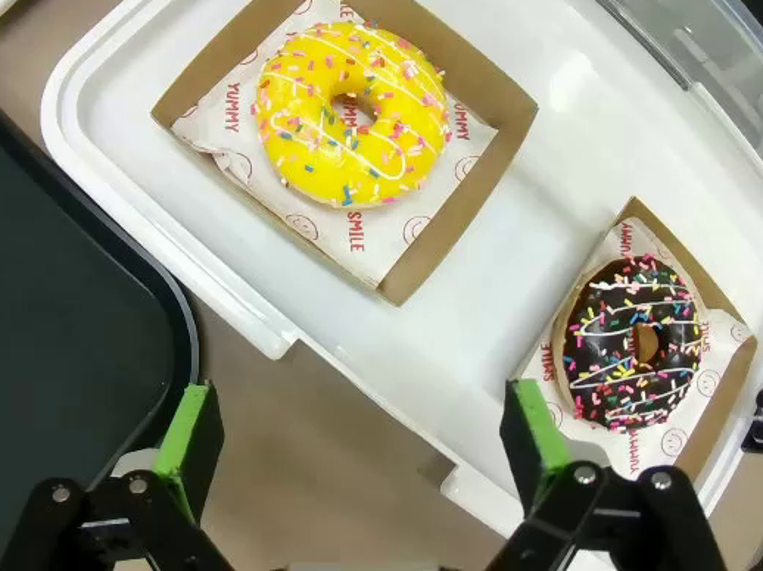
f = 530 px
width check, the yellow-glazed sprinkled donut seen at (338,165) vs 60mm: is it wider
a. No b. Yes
b
